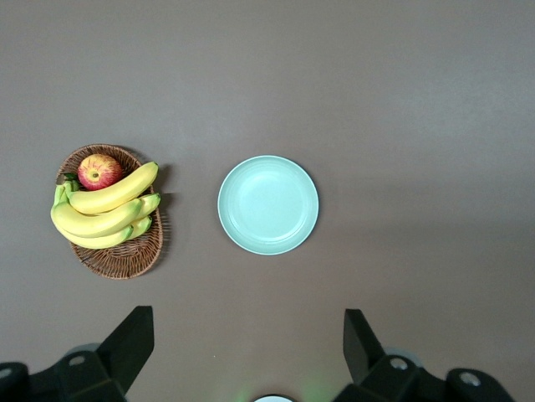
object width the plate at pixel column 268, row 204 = 0.199 m
